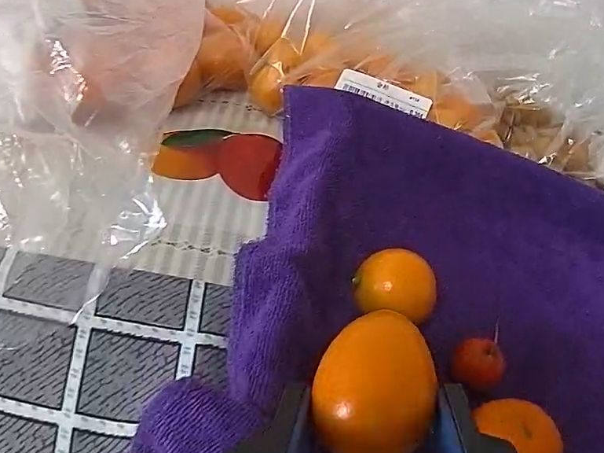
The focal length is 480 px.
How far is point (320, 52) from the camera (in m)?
0.268
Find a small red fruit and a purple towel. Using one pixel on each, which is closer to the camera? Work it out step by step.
Small red fruit: pixel (479, 365), depth ≈ 19.0 cm
Purple towel: pixel (597, 297), depth ≈ 26.3 cm
Comparison: 19.0 < 26.3
Answer: small red fruit
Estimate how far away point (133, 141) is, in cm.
15.9
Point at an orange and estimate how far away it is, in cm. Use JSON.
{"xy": [518, 421], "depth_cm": 16.5}
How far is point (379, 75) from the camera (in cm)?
27.5
